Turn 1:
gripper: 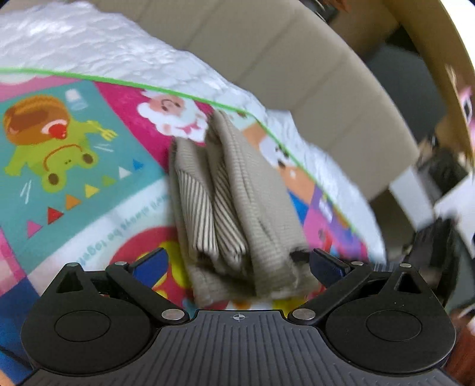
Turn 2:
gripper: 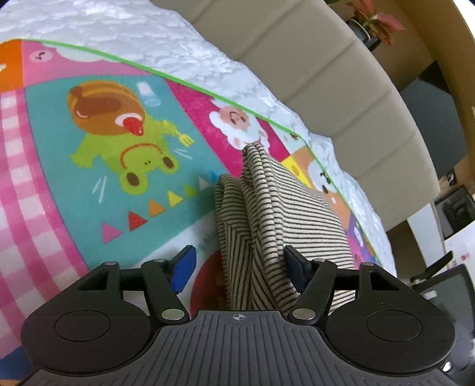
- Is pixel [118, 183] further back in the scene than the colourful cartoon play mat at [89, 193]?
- yes
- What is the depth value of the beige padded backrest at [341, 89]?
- 532 millimetres
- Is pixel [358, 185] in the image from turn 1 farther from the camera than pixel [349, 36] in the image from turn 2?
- yes
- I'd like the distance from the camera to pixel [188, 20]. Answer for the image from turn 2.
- 479 millimetres
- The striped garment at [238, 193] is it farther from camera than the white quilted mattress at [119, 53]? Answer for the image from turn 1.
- no
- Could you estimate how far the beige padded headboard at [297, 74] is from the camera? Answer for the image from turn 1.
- 539 millimetres
